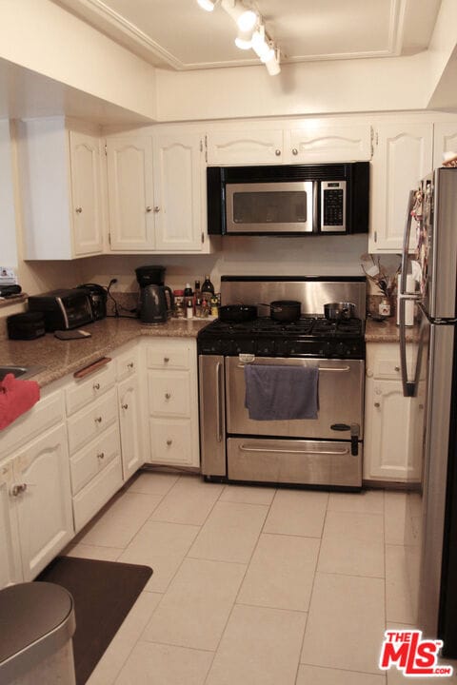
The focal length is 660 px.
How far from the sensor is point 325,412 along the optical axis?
3576 mm

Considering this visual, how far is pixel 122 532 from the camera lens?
3.25 meters

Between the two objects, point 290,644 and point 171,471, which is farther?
point 171,471

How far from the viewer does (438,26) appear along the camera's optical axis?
9.61ft

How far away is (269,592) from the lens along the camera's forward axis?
2734 mm

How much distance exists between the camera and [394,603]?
2.64 meters

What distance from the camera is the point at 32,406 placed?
2557 mm

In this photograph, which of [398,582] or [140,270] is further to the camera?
[140,270]

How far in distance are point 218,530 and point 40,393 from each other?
3.88ft

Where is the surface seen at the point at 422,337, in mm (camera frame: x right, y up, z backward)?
(682, 18, -2307)

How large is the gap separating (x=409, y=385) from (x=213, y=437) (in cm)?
141

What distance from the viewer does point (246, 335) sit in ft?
11.8

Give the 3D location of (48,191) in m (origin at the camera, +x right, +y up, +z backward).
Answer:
(-1.00, 0.83, -3.62)

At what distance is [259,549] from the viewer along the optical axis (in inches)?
121

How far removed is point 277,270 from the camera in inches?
163

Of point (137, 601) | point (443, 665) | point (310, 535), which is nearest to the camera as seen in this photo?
point (443, 665)

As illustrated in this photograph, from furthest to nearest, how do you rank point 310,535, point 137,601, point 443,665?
point 310,535
point 137,601
point 443,665

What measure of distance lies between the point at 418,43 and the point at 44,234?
7.32ft

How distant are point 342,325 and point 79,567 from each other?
1.87 metres

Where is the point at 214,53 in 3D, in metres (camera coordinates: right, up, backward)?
(-0.07, 1.53, -3.48)

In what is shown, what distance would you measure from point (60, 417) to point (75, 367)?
0.24m

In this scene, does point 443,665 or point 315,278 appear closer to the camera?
point 443,665

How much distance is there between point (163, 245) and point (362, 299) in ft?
4.09
